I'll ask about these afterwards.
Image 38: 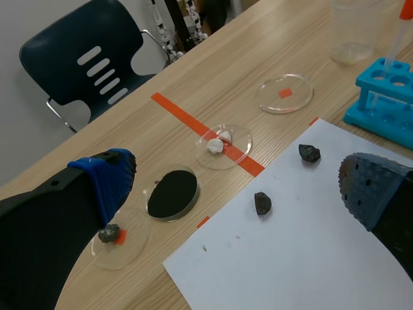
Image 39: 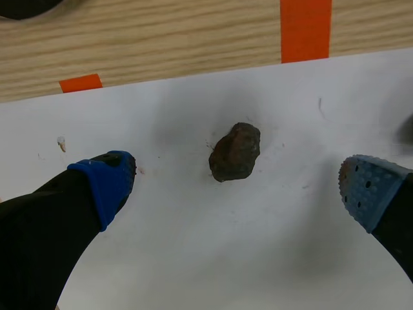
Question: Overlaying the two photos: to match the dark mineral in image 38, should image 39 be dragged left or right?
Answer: right

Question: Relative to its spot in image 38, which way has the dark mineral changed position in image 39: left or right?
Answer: left

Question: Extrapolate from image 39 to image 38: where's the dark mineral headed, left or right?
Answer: right

